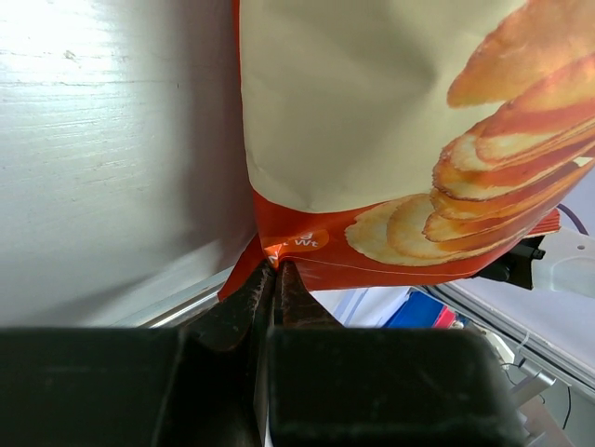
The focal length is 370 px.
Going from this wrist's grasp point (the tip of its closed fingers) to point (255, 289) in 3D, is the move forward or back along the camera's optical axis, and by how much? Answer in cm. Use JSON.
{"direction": "back", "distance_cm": 4.2}

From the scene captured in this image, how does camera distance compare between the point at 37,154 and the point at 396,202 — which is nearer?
the point at 37,154

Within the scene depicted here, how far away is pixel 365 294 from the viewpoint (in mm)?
496

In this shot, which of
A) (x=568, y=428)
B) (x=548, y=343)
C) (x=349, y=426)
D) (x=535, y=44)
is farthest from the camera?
(x=568, y=428)

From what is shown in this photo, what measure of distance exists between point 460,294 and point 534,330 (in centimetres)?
15.2

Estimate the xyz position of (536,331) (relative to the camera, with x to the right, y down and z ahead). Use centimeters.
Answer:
(50.4, 21.4, 73.8)

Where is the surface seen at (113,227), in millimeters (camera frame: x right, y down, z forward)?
(-55, 0, 112)

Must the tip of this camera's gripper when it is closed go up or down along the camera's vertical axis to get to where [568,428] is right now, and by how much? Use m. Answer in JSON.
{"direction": "down", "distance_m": 0.426}

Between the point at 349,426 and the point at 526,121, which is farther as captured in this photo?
the point at 526,121

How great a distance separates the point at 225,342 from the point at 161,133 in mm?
67

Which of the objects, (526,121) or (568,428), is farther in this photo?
(568,428)

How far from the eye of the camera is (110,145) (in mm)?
97

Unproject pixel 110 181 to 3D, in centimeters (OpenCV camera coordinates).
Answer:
(-5.1, -1.3, 10.3)

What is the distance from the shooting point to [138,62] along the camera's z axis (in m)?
0.091

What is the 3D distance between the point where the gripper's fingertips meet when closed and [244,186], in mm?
37

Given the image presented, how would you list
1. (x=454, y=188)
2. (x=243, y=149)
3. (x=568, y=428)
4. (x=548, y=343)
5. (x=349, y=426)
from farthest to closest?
1. (x=568, y=428)
2. (x=548, y=343)
3. (x=243, y=149)
4. (x=454, y=188)
5. (x=349, y=426)

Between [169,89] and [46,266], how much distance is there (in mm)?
60

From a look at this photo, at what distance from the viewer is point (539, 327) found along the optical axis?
733 mm

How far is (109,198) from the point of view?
0.347 feet

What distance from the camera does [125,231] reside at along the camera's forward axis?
0.382 ft

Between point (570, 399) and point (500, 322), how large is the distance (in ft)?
0.806

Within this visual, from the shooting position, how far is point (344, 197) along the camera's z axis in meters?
0.111

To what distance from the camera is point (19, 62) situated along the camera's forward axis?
73mm

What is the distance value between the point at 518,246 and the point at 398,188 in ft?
1.314

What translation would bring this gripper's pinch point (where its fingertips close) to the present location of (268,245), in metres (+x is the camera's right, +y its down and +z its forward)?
(-0.003, -0.010, -0.016)

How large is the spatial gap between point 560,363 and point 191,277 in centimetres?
84.0

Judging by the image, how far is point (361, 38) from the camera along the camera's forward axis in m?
0.080
